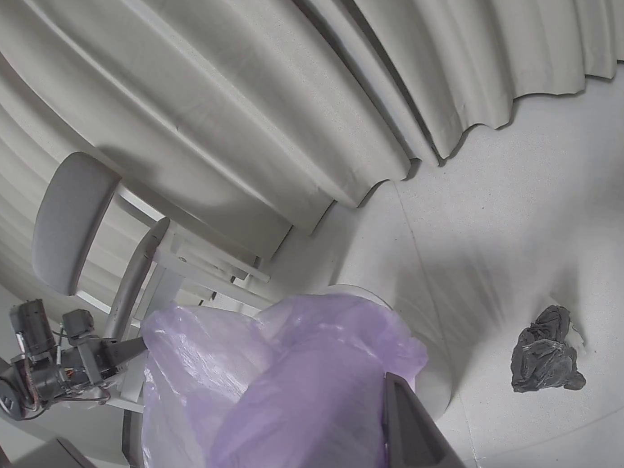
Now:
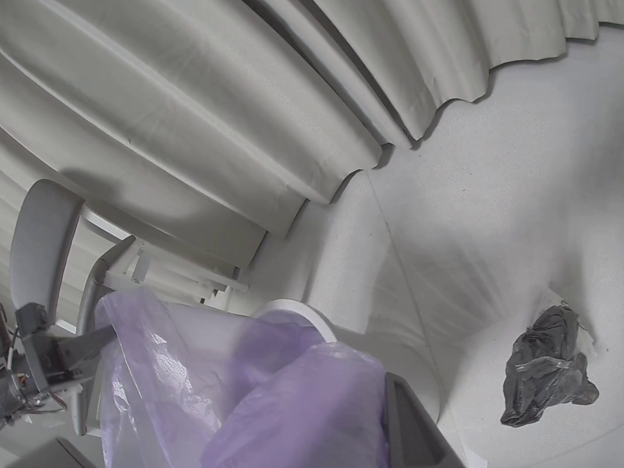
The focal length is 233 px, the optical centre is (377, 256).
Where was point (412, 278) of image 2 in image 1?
[431, 280]
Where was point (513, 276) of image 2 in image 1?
[519, 285]
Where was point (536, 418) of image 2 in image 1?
[534, 389]
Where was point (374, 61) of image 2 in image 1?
[414, 85]
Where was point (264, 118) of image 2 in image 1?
[308, 124]
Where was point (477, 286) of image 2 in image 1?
[488, 291]
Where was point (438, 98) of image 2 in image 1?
[465, 122]
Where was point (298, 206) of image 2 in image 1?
[326, 207]
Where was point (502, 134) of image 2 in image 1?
[519, 160]
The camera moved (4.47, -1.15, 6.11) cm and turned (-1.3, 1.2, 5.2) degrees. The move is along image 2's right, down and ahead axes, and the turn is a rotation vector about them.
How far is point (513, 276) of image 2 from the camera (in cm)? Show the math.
Match in image 1: (519, 285)
Lens distortion: too large to triangulate
Depth by eye ≈ 32.8 cm
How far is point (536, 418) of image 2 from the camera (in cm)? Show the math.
Match in image 1: (534, 389)
Lens distortion: too large to triangulate
Depth by eye ≈ 14.3 cm
